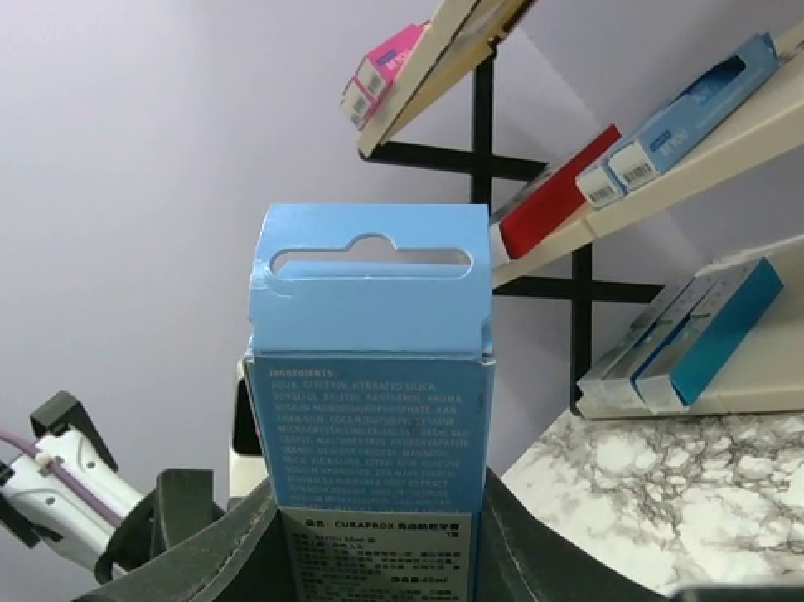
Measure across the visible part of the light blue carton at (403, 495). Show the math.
True size ≈ 3.5 cm
Endpoints: (276, 495), (481, 495)
Size in pixels = 481 - 276 = 205 px
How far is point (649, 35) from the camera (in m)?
0.786
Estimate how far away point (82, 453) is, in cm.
45.2
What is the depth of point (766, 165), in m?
0.780
